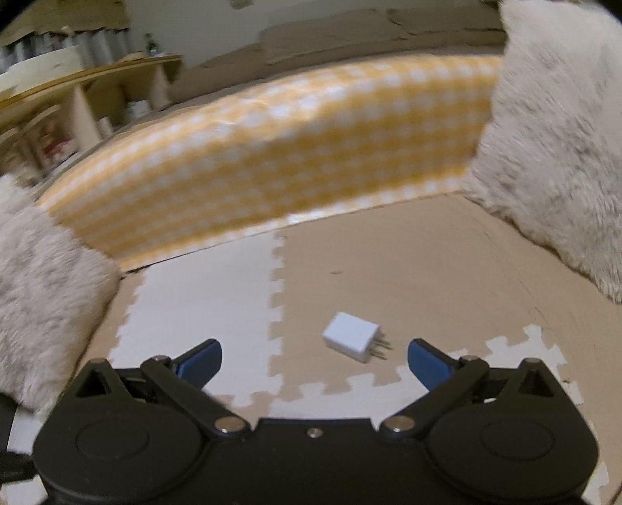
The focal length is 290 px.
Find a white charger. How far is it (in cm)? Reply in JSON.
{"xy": [357, 337], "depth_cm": 26.5}
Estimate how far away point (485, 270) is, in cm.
30.7
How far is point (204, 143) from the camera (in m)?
0.35
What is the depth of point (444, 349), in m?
0.26
